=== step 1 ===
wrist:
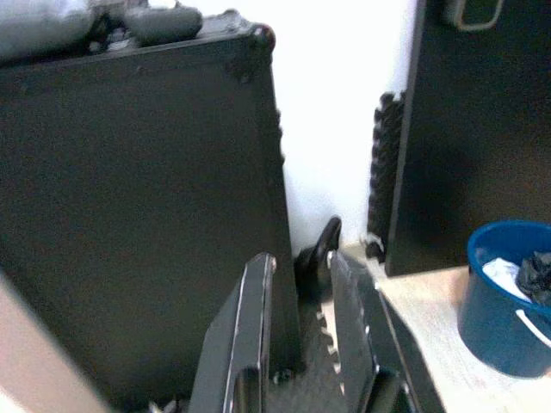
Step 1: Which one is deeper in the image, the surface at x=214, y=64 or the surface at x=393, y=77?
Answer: surface at x=393, y=77
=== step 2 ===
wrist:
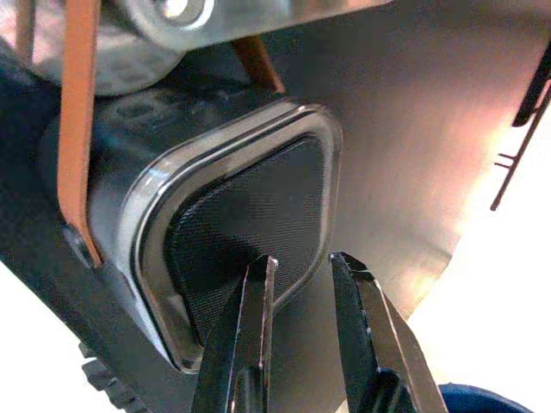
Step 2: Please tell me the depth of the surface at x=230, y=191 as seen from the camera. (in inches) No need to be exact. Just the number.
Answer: 4
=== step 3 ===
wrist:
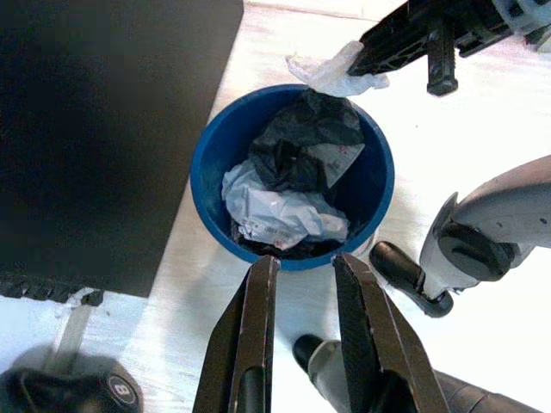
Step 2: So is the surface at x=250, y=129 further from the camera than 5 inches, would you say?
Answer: No.
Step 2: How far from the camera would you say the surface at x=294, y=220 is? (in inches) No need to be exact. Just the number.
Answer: 5
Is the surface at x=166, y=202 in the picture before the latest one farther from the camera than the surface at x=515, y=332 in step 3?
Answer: No.
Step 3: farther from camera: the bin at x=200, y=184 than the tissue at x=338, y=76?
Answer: Yes.
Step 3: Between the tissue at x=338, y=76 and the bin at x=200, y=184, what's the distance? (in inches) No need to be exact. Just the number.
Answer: 11
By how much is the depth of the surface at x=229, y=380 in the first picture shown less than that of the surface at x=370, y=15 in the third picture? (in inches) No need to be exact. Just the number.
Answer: 34
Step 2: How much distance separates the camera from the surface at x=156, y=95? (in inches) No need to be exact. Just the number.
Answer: 4
